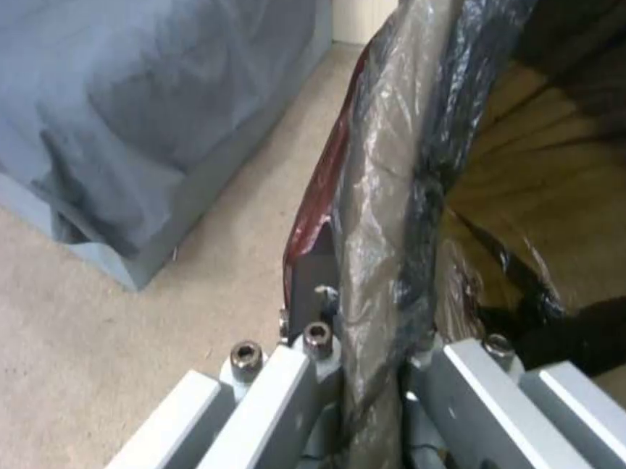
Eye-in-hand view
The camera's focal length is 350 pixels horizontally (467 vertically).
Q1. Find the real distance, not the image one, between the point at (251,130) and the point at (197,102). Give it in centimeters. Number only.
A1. 22.5

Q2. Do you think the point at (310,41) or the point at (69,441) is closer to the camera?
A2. point at (69,441)

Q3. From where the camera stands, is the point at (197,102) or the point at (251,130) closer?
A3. point at (197,102)

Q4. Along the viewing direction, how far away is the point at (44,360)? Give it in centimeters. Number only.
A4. 54.9

